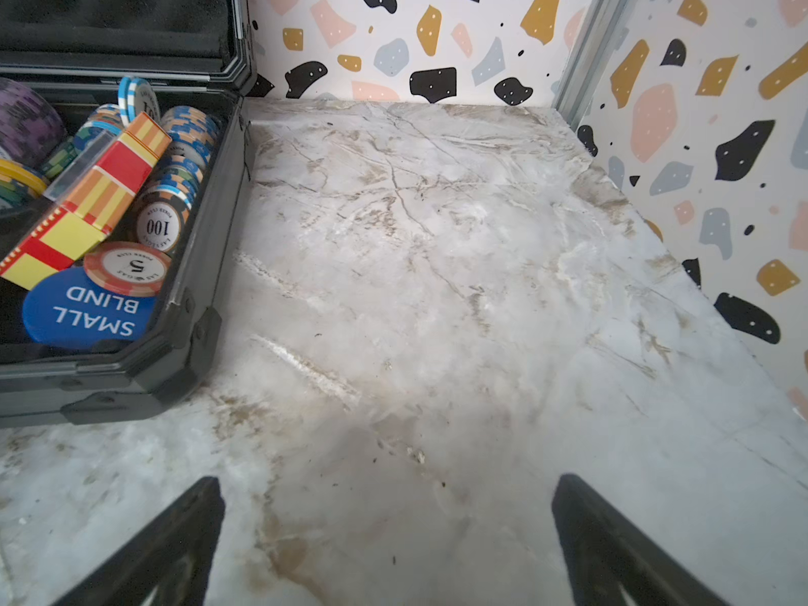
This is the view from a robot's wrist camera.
What translation, sideways and vertical only, points the jaws at the open poker set case near (156, 365)? 9.1cm left, 0.8cm up
How far are the fingers' ends from the red-and-yellow card box near (88, 203)? 17.7cm
if the hand moves 9cm straight ahead, does it still fall short of the open poker set case near (156, 365)
Reply YES or NO. NO
